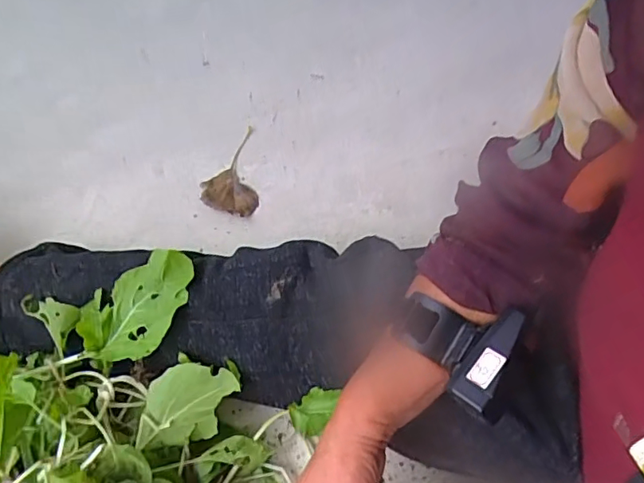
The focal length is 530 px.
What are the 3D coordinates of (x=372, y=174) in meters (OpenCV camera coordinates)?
(0.062, -0.082, 0.658)

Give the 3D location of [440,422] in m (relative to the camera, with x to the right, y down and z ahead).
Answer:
(0.089, 0.136, 0.403)

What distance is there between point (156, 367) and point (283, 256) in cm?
14.7

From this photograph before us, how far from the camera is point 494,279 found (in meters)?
0.34

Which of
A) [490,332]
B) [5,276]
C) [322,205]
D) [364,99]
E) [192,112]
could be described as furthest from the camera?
[192,112]

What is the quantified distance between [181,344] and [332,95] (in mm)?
429

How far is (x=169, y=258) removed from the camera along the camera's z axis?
47.7 cm

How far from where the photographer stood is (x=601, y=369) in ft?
0.88

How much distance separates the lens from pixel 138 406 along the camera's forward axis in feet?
1.51

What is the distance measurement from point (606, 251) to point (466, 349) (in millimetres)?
116

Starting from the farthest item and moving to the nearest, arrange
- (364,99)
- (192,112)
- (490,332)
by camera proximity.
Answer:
(192,112) → (364,99) → (490,332)

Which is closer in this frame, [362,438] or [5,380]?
[362,438]

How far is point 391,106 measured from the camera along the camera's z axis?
0.72m

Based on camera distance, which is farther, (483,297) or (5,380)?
(5,380)

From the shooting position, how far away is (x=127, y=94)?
0.83 meters

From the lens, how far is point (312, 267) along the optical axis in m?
0.44

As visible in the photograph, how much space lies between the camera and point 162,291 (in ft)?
1.54

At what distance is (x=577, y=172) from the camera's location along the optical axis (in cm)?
27.7

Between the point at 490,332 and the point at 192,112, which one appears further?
the point at 192,112

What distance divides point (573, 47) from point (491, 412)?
0.21m

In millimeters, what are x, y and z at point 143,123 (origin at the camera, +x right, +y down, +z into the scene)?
(-290, -191, 870)

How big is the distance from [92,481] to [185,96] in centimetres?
63.2

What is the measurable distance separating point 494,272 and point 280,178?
1.250ft
